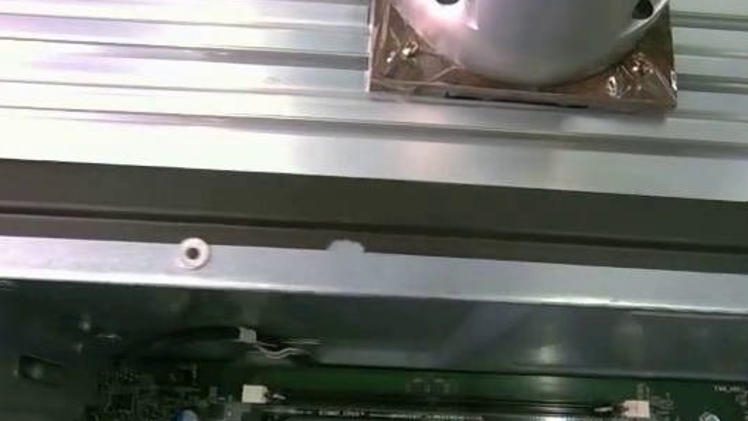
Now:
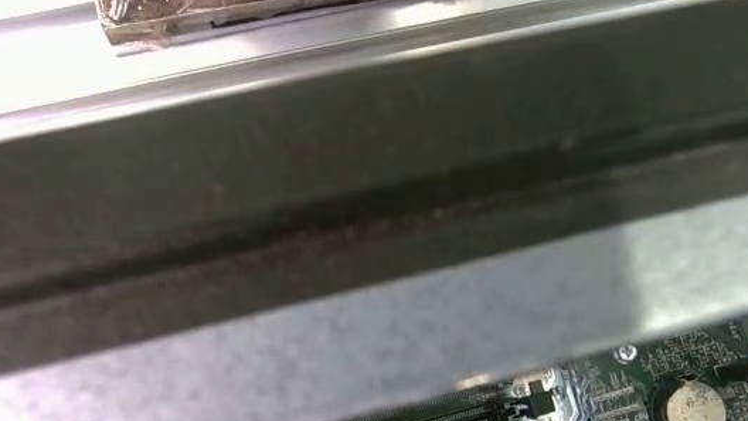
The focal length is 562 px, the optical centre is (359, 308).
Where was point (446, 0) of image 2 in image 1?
[625, 121]
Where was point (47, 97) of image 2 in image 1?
[314, 115]
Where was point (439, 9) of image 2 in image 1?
[618, 126]
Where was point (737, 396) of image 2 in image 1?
out of view
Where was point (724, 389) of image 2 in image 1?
out of view
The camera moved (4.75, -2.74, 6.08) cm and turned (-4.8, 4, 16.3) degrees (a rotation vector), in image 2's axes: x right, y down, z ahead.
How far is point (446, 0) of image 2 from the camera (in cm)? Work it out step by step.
Same point in image 1: (625, 121)
Lens distortion: small
Without the rotation = (625, 121) rotated by (4.8, -4, -16.3) degrees = (518, 10)
Shift in x = 518 - 446 = 72 px
Pixels from centre = 518 - 359 = 159 px
Depth = (focal length * move right - pixels from centre * move ahead) / shift = (562 * 4.75 - 159 * 6.08) / 72 = (2669.5 - 966.72) / 72 = 1702.78 / 72 = 23.6 cm
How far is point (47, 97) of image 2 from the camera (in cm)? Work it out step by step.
Same point in image 1: (314, 115)
Lens distortion: small
Without the rotation = (314, 115) rotated by (4.8, -4, -16.3) degrees = (211, 86)
Shift in x = 211 - 47 = 164 px
Pixels from centre = 211 - 359 = -148 px
Depth = (focal length * move right - pixels from centre * move ahead) / shift = (562 * 4.75 - (-148) * 6.08) / 164 = (2669.5 - (-899.84)) / 164 = 3569.34 / 164 = 21.8 cm
